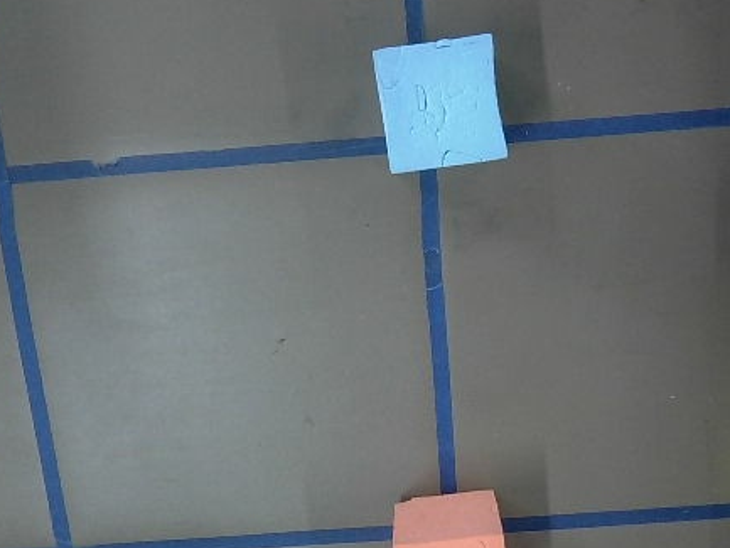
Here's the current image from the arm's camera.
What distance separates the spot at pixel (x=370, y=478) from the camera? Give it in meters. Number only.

0.481

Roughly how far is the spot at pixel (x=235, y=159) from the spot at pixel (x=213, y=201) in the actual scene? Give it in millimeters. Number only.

28

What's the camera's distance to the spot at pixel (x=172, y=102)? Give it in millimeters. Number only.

451

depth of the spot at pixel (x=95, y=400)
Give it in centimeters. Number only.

48.4

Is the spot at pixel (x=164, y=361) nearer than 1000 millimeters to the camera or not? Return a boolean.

true

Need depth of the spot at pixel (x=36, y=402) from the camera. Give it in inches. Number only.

19.2

